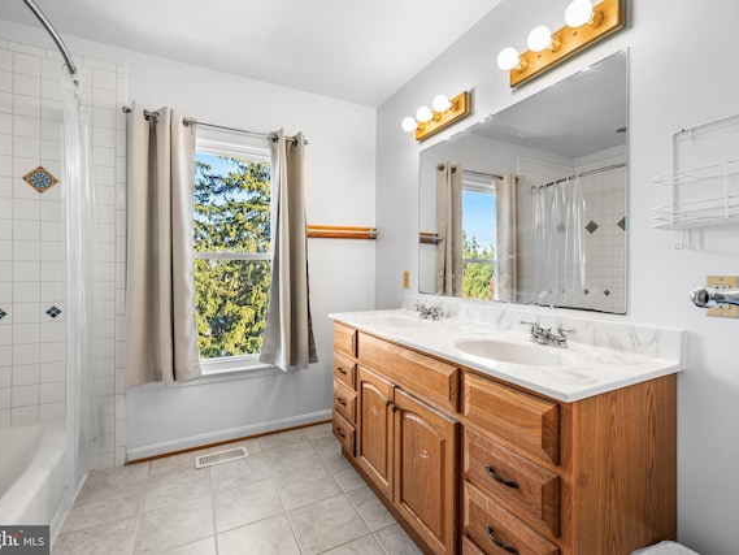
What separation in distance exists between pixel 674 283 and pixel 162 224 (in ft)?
7.85

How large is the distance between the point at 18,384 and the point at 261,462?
1.33 meters

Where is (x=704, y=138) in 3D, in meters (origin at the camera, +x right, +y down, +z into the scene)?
(1.00, -0.42, 1.04)

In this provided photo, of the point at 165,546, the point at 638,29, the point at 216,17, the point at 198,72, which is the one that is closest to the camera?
the point at 638,29

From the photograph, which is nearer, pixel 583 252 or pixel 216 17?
pixel 583 252

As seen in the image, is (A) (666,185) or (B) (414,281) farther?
(B) (414,281)

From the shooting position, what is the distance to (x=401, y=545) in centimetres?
150

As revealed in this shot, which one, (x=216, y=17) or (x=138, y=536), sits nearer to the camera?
(x=138, y=536)

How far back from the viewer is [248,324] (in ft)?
8.46

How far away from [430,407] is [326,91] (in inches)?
90.6

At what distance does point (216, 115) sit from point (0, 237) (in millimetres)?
1324

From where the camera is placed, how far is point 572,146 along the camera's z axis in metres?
1.42

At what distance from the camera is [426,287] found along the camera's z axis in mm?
2267

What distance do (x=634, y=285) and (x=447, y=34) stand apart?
5.35 feet

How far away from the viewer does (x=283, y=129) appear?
242 centimetres

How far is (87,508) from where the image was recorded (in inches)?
68.6

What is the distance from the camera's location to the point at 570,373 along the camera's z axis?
100 cm

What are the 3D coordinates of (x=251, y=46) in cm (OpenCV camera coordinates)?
(-69, -135, 209)

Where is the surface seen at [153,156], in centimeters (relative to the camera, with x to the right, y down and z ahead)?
(-128, -72, 213)

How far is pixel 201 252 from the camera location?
2393mm

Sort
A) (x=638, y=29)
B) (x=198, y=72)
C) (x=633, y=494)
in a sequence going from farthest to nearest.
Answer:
(x=198, y=72) > (x=638, y=29) > (x=633, y=494)

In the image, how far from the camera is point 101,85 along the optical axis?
6.79 feet

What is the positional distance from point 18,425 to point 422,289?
2312 mm
